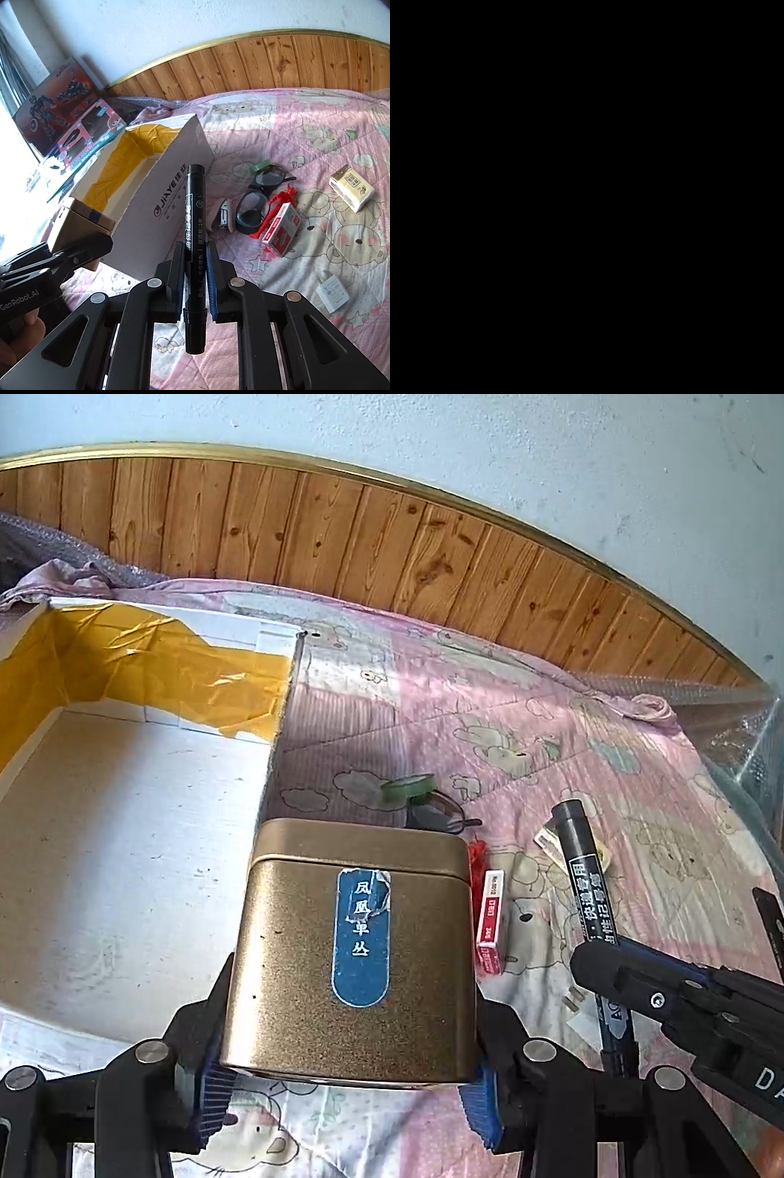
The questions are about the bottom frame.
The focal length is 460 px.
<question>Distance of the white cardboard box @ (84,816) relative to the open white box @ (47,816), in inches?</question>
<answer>1.3</answer>
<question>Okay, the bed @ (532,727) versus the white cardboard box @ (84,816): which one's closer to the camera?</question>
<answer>white cardboard box</answer>
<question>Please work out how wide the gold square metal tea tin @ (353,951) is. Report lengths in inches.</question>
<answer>1.7</answer>
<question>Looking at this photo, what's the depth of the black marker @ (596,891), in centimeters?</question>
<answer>15.5</answer>
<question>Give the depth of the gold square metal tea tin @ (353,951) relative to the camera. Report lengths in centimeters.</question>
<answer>8.0</answer>
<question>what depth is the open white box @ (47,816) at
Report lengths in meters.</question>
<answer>0.298</answer>
